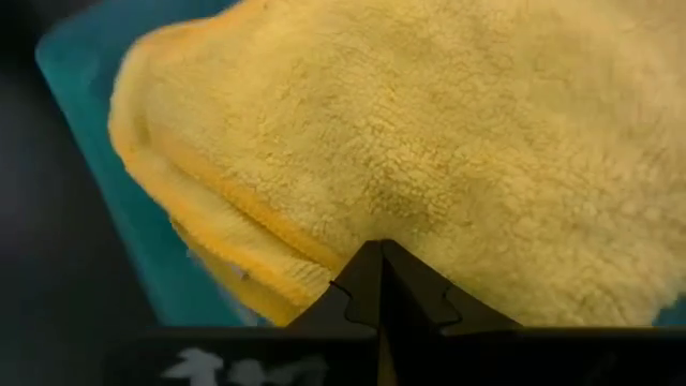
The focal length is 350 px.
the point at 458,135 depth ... 10.2 cm
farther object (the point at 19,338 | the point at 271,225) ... the point at 19,338
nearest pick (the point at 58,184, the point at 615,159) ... the point at 615,159
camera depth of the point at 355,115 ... 10.7 cm
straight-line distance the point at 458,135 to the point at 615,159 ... 4.1 cm
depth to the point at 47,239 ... 18.0 cm
